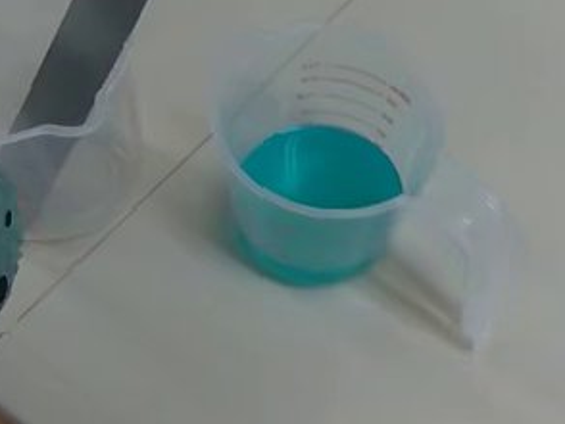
| distance to the point at [498, 185] minus distance to the plate near [89, 45] (millimeters) | 74 |
| the point at [202, 58] vs the point at [68, 302] nearer | point at [68, 302] |
| spatial distance the plate near [89, 45] to the point at [202, 58] (millimeters) | 117 |
| the point at [429, 256] z-depth (millimeters) | 358 |
| depth of the point at [243, 375] (millimeters) | 336 |
| distance between the point at [202, 323] and the point at [429, 256] (millimeters) | 109 |
| the point at [202, 323] distance to camera (millimeters) | 348 |
| viewer distance to the point at [256, 378] (millimeters) | 335 |
